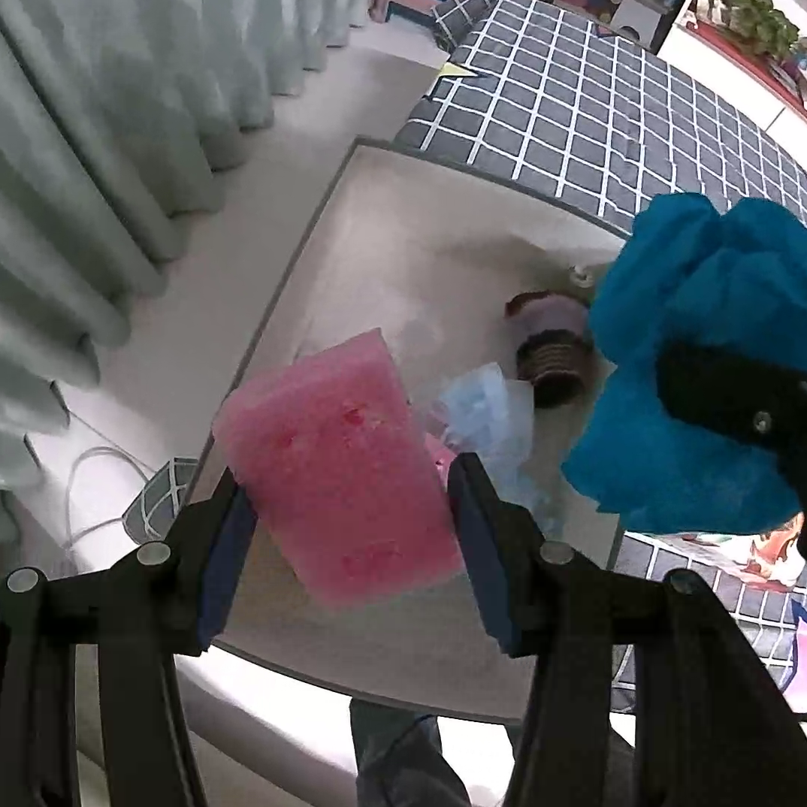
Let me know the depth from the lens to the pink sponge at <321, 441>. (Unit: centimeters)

Around 10.2cm.

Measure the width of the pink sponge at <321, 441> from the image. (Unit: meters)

Maybe 0.043m.

